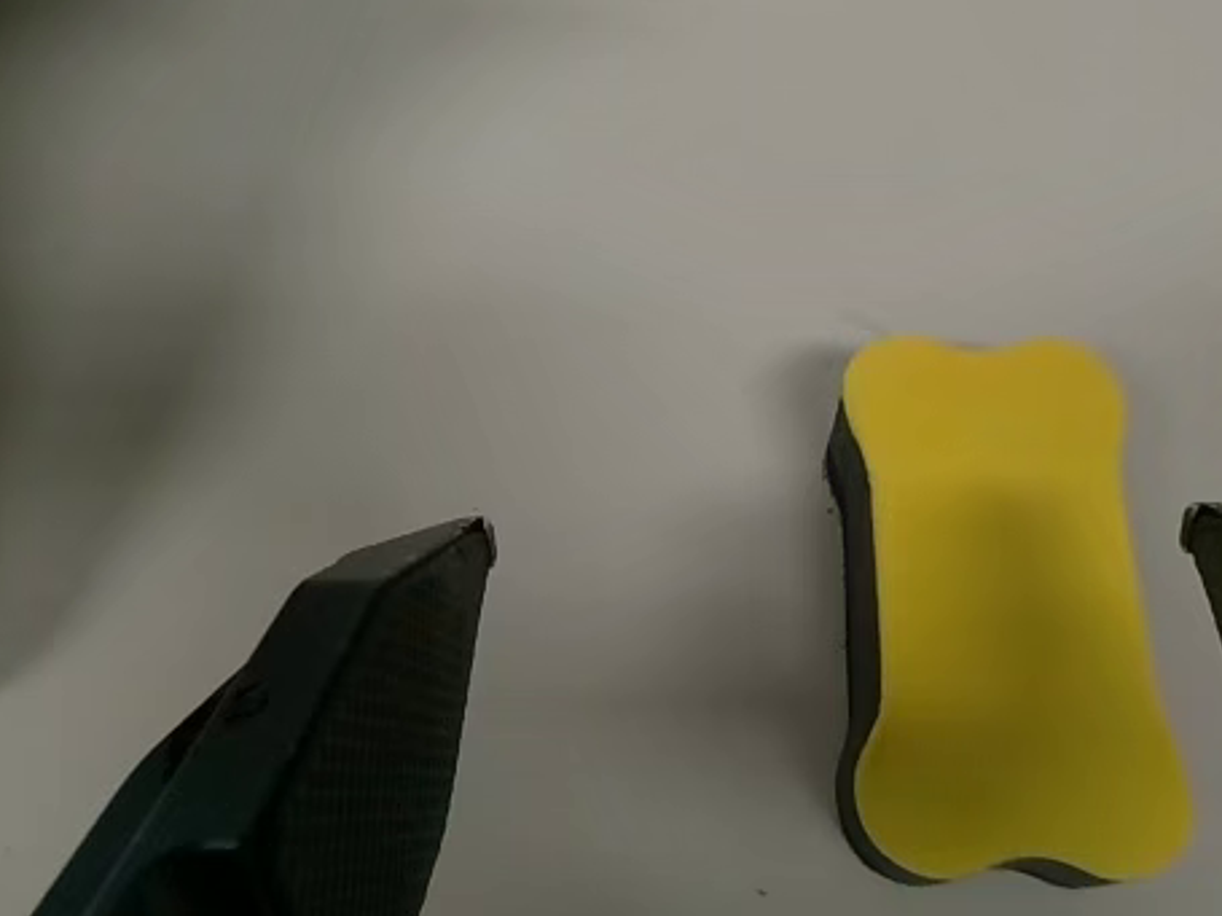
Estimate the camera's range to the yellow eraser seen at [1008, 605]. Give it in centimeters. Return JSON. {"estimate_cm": 13.4}
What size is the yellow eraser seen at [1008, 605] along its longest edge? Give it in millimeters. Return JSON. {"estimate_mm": 69}
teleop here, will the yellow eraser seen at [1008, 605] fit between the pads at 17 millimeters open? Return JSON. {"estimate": false}
